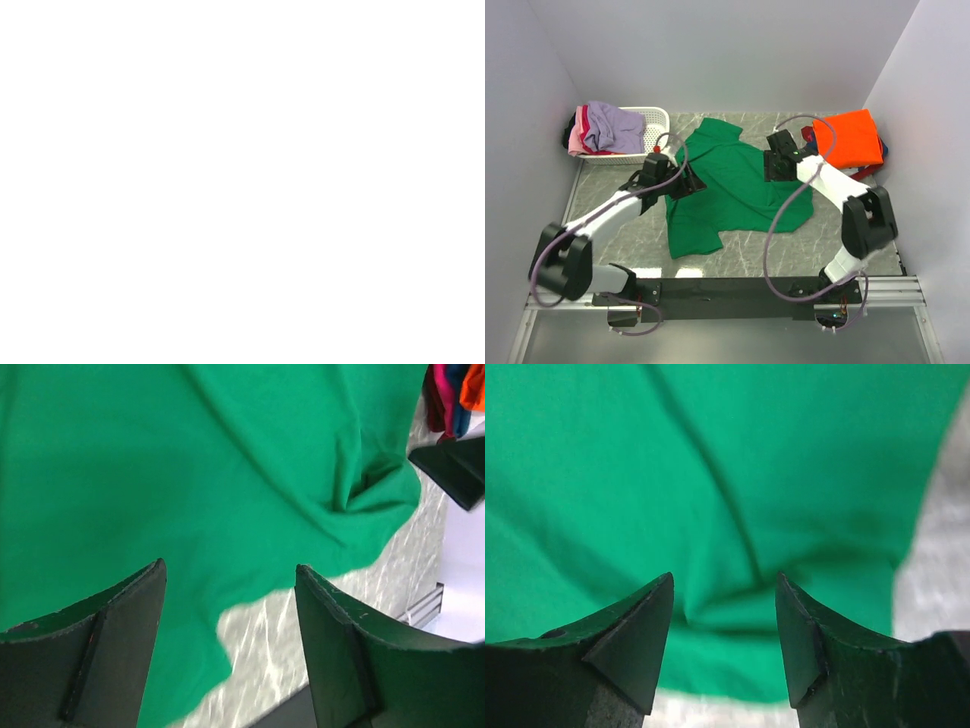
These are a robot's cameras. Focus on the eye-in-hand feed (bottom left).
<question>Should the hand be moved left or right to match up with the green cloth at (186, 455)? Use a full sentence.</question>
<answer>The side of the gripper that the green cloth at (186, 455) is on is the left.</answer>
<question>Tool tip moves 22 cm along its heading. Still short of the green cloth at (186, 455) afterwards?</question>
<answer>no</answer>
